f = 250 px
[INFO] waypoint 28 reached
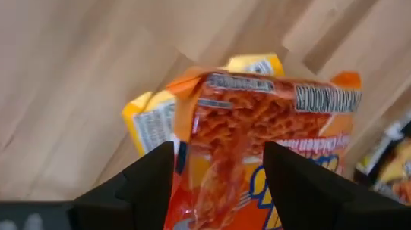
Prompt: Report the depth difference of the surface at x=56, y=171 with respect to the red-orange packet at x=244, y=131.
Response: About 2.3 inches further away.

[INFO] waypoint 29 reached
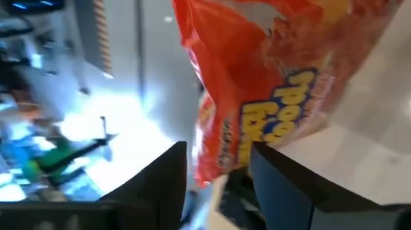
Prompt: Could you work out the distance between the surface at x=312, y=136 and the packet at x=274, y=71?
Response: It comes to 5.9 inches.

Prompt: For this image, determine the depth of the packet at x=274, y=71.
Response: The camera is 4.3 inches from the packet at x=274, y=71.

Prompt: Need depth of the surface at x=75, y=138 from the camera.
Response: The surface at x=75, y=138 sits about 148.6 inches away.

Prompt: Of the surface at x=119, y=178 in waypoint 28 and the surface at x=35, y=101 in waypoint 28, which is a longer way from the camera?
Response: The surface at x=35, y=101 in waypoint 28, I'd say.

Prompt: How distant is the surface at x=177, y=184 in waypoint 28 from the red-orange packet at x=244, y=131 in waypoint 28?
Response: 1.6 inches or so.

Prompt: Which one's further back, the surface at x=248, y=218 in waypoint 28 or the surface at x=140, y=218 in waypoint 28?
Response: The surface at x=248, y=218 in waypoint 28, by depth.

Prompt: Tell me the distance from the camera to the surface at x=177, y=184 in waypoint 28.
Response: 4.5 inches or so.

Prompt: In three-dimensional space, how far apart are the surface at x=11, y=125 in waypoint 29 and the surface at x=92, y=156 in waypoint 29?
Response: 84.0 inches

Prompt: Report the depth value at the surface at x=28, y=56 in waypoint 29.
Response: About 128.6 inches.

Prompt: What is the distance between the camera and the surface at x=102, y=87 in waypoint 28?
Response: The depth is 6.3 inches.

